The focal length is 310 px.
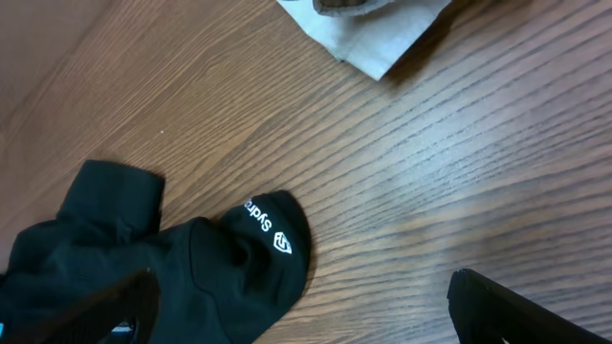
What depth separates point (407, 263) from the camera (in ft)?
0.728

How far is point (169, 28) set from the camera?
1.122ft

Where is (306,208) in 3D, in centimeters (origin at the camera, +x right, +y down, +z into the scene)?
(0.3, 3.2, 26.0)

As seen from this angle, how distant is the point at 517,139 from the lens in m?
0.193

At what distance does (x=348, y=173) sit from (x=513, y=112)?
11.6cm

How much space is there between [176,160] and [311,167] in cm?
16.2

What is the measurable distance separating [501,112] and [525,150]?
0.028 metres

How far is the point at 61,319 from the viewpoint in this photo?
0.062 metres

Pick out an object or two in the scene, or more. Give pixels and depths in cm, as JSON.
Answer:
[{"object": "beige cloth", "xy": [372, 43], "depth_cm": 18.8}, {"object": "sleeve", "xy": [273, 234], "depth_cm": 25.4}]

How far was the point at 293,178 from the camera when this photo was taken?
26.7 centimetres

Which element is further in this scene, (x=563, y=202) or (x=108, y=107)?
(x=108, y=107)

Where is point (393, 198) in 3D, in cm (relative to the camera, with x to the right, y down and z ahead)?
(6.6, 2.0, 22.7)

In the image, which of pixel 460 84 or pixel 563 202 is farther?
pixel 460 84

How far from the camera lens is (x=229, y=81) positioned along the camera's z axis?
30.1 cm

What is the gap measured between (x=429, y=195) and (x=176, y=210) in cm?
25.4

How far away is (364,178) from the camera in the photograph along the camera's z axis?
238 mm

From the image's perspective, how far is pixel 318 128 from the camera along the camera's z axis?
256mm
